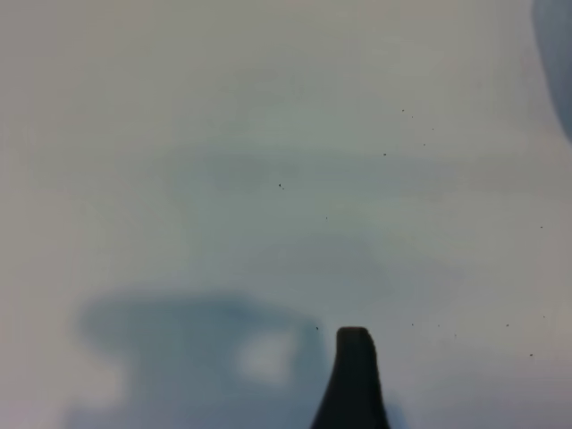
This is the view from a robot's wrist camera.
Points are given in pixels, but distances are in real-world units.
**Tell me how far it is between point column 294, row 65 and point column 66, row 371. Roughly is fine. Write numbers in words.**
Six inches

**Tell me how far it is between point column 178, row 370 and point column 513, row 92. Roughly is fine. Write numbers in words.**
Seven inches

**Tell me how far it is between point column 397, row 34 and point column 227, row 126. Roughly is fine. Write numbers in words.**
Three inches

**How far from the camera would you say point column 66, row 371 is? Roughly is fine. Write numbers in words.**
Seven inches

